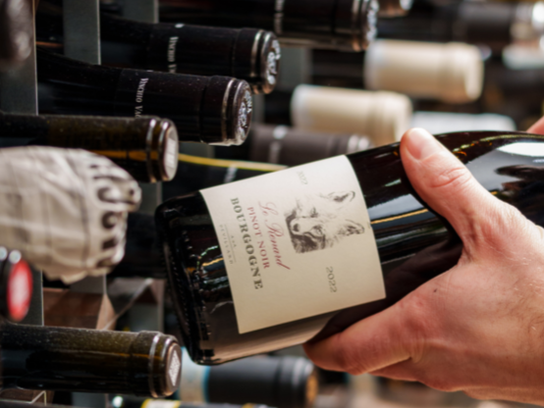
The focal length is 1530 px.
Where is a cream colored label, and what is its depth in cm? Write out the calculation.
Position in the image: (297, 243)
Opposite edges: (216, 229), (379, 261)
Span in pixels = √((379 − 216)² + (261 − 229)²) = 166 px
Physical span ≈ 7.3 cm
Depth = focal length × physical span / span in pixels = 1530 × 7.3 / 166 = 67.3 cm
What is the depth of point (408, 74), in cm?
92.8
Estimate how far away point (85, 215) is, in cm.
54.8
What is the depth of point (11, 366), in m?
0.617
